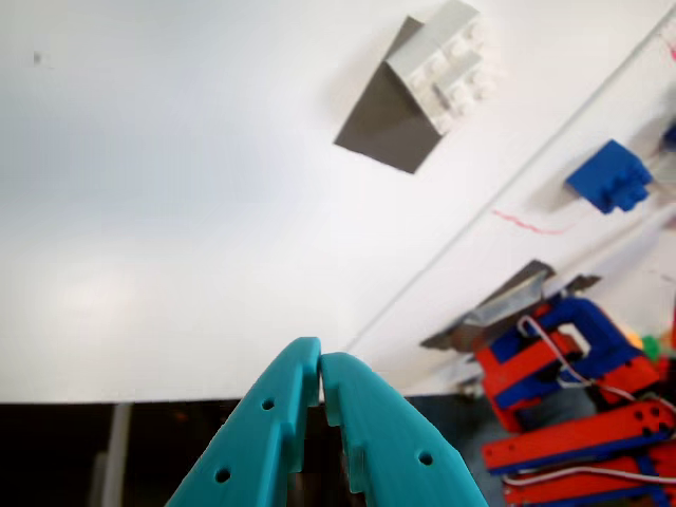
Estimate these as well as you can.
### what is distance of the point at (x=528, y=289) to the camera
0.305m

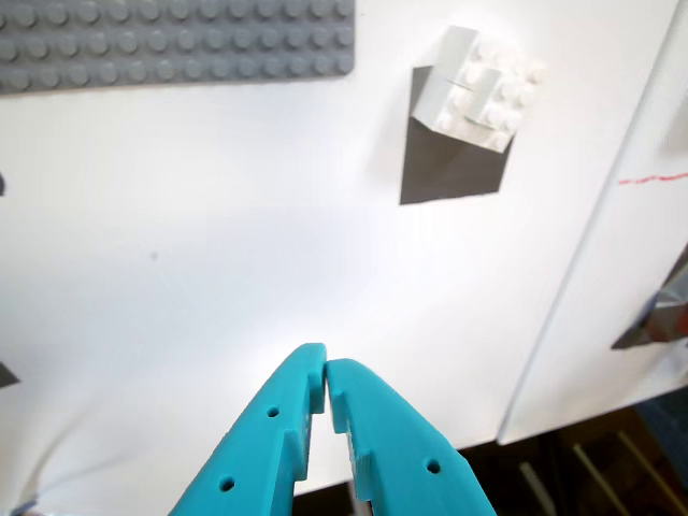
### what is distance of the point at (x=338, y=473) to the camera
0.279m

